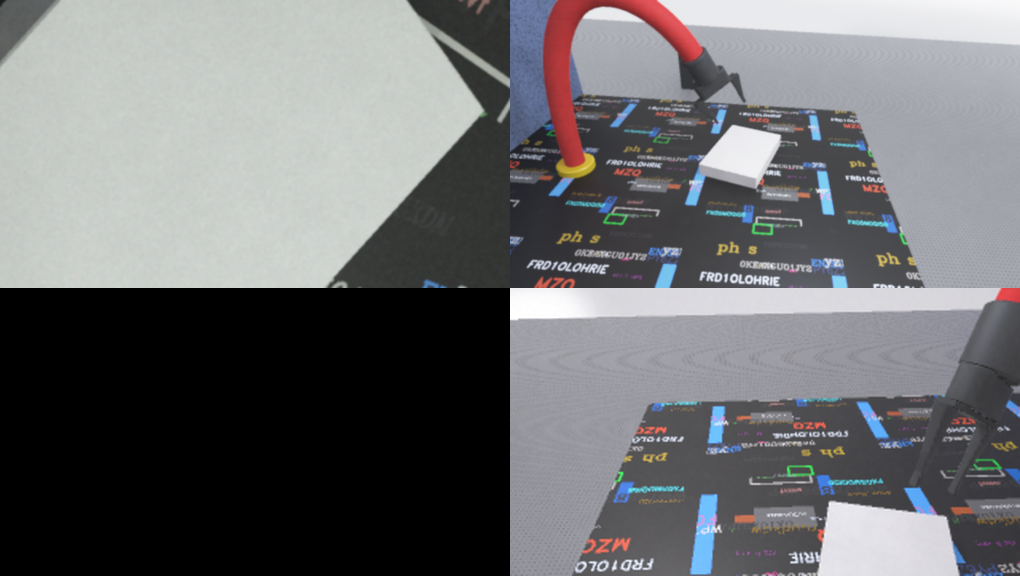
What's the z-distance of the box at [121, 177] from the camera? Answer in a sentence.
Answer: From the viewpoint of this photo, the box at [121, 177] is 26.0 cm away.
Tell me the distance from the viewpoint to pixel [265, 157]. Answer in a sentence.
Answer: From the viewpoint of this photo, pixel [265, 157] is 28.3 cm away.
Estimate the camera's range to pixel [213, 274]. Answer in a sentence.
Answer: The estimated depth of pixel [213, 274] from the camera is 29.3 cm.
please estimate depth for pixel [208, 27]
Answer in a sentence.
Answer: By my estimate, pixel [208, 27] is 25.4 cm from the camera.
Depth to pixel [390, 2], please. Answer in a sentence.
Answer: Pixel [390, 2] has a depth from the camera of 28.2 cm.
